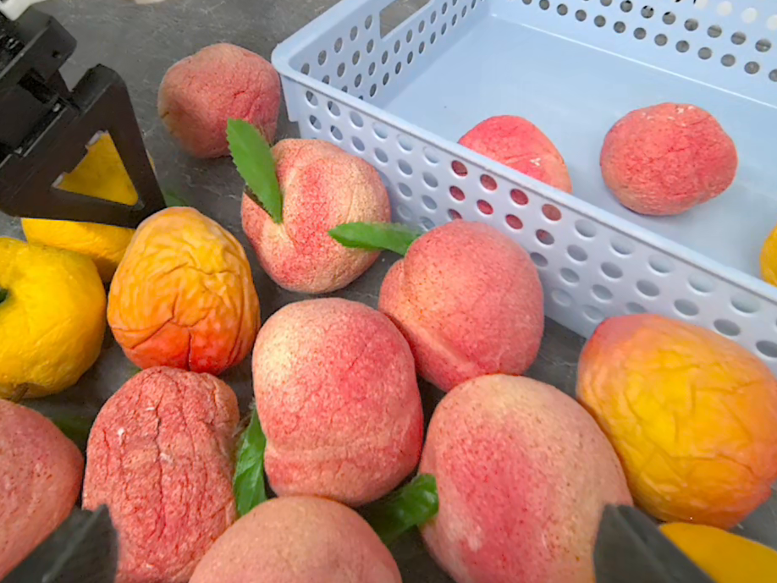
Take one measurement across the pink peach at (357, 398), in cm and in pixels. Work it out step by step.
Real size ~ 5.7 cm
Endpoints: (259, 414), (418, 389)
Size in the image = sqrt((418 - 259)**2 + (414 - 389)**2) = 161 px
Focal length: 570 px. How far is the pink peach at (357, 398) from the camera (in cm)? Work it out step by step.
Depth = focal length * real size / size in the image = 570 * 5.7 / 161 = 20.2 cm
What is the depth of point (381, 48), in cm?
37.1
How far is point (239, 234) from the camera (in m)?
0.329
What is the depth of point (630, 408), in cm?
19.8
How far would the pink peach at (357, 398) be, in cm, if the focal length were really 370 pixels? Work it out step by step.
Depth = focal length * real size / size in the image = 370 * 5.7 / 161 = 13.1 cm
